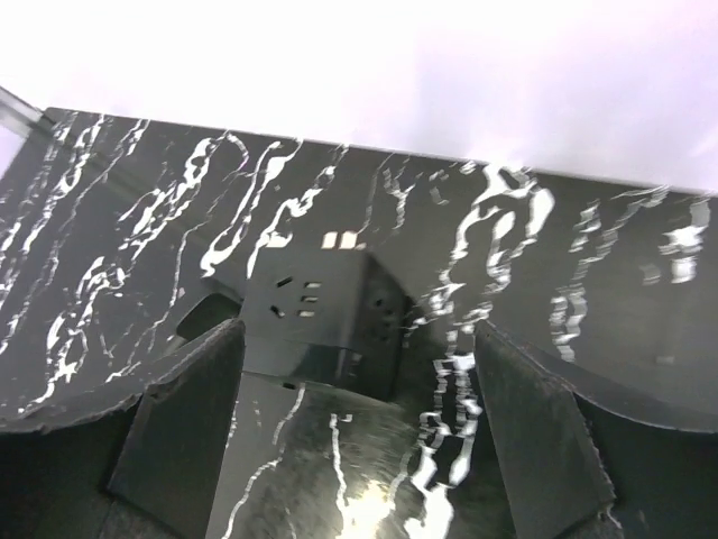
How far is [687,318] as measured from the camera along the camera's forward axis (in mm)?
182

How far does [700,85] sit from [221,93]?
271mm

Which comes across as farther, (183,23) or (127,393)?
(183,23)

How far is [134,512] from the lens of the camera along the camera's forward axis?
0.076 m

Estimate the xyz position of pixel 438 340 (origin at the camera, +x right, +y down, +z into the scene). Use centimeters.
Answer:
(3.7, 3.3, 21.9)

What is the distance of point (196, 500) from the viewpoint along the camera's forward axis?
104mm

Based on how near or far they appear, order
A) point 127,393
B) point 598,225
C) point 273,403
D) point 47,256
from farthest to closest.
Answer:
1. point 47,256
2. point 273,403
3. point 598,225
4. point 127,393

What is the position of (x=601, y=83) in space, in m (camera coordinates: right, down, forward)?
(0.094, -0.075, 0.171)

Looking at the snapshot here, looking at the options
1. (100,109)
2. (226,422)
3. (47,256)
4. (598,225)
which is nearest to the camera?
(226,422)

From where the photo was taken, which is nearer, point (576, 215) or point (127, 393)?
point (127, 393)

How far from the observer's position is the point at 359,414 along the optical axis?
22.0 cm

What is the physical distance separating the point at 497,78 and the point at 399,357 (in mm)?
138

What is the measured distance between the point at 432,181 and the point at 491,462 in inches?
5.92

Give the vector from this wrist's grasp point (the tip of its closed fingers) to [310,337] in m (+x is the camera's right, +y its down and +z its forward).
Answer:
(-0.020, 0.006, 0.029)

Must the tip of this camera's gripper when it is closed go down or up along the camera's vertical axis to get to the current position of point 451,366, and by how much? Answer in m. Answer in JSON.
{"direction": "down", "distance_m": 0.025}

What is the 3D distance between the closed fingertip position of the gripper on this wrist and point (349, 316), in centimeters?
2.8

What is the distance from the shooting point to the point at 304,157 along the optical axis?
0.299 metres

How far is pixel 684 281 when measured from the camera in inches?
7.36

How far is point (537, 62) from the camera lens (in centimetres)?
17.4

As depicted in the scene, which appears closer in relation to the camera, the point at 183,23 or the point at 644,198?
the point at 644,198

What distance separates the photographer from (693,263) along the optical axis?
18.8cm

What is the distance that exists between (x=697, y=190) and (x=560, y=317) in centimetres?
8.6

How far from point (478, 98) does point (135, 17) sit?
20.7 centimetres

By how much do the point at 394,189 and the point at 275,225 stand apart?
8.2cm

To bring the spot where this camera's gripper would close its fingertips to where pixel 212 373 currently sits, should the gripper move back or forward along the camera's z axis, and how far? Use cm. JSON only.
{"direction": "back", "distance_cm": 3.4}

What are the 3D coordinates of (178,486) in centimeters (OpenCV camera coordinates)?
(-4.0, 4.6, 9.5)

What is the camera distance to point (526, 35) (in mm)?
164
